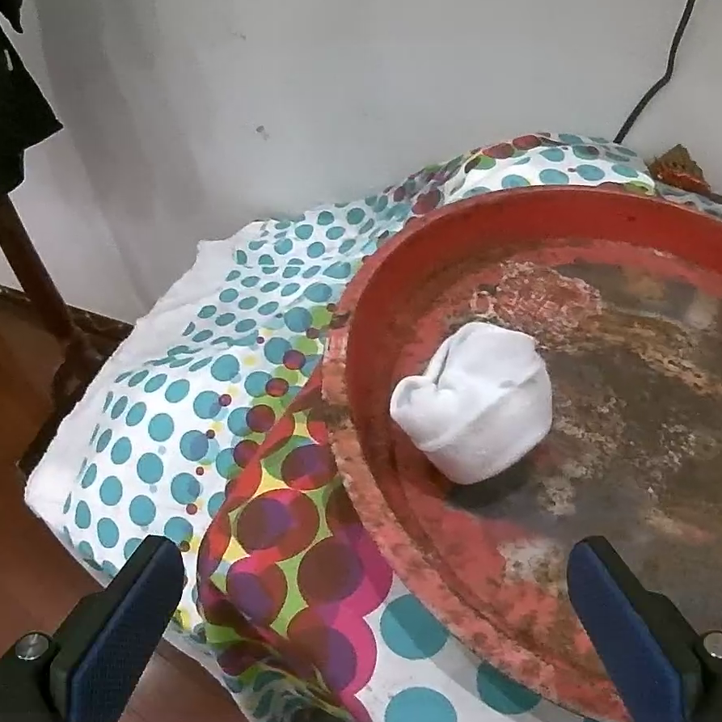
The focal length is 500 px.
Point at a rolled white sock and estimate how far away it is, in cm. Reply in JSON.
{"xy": [474, 411], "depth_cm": 17.1}
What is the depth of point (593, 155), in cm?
36.5
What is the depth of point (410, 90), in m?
0.465
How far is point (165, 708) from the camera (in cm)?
67.0
